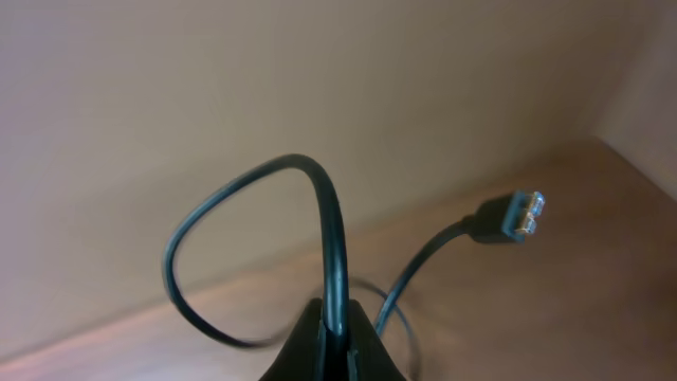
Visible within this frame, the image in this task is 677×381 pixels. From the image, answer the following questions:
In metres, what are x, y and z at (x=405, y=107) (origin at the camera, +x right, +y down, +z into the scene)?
(0.075, -0.087, 0.363)

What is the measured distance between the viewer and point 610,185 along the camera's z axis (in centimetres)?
46.7

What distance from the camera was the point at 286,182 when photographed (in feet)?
1.32

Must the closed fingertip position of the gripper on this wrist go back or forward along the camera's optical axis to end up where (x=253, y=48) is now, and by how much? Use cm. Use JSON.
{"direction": "forward", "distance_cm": 18.2}

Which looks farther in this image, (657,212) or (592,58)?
(657,212)

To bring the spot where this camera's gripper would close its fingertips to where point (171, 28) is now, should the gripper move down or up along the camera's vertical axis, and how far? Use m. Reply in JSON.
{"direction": "up", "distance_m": 0.154}

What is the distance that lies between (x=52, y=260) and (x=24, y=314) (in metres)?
0.14

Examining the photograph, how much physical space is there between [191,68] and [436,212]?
37.6cm

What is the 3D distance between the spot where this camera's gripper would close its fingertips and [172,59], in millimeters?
254

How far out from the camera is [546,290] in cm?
40.9

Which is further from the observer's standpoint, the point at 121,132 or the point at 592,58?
the point at 592,58

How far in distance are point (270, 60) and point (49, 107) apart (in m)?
0.18

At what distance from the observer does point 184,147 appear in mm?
329

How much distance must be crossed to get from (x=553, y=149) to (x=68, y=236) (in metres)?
0.63

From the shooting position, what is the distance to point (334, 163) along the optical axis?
40.0 cm

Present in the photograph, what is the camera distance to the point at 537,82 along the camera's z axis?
1.253 ft

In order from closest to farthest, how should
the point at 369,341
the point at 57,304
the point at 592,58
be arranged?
the point at 369,341, the point at 592,58, the point at 57,304

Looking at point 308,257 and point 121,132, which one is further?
point 308,257

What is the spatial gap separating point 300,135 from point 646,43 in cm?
38.5

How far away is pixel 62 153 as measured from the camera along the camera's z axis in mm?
300

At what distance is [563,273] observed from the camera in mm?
415

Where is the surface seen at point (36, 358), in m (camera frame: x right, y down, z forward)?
(-0.458, 0.259, 0.523)

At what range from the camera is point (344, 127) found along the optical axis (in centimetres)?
36.2

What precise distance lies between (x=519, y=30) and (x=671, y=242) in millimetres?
323

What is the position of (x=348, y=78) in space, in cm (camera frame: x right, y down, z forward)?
(1.2, -10.3, 31.9)

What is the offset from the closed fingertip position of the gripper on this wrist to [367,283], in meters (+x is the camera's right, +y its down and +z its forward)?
(0.044, 0.093, 0.373)

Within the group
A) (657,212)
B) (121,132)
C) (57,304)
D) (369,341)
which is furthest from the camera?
(57,304)
